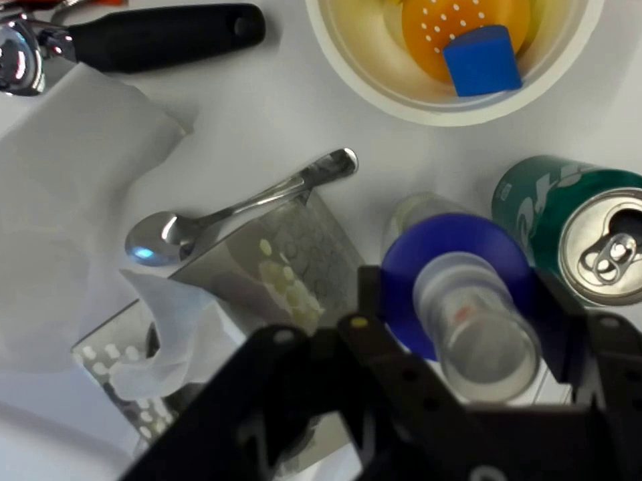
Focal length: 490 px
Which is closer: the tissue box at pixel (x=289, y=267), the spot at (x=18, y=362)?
the tissue box at pixel (x=289, y=267)
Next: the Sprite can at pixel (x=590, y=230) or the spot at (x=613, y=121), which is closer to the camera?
the Sprite can at pixel (x=590, y=230)
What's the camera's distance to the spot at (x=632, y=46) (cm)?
roughly 29.1 centimeters
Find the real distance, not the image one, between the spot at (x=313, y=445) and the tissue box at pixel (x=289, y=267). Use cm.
roughly 8.4 centimeters
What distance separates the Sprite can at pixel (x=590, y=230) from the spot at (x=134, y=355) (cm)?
roughly 21.1 centimeters
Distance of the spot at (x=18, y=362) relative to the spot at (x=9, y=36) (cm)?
roughly 20.1 centimeters
